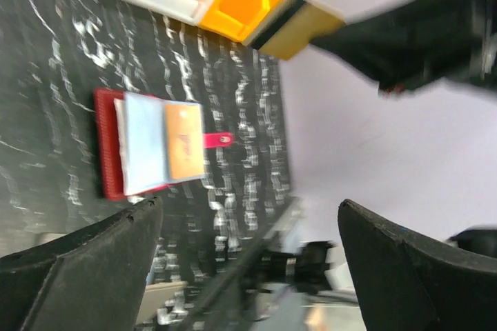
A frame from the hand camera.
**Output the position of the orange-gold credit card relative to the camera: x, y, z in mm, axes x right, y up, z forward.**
(-82, 51, 355)

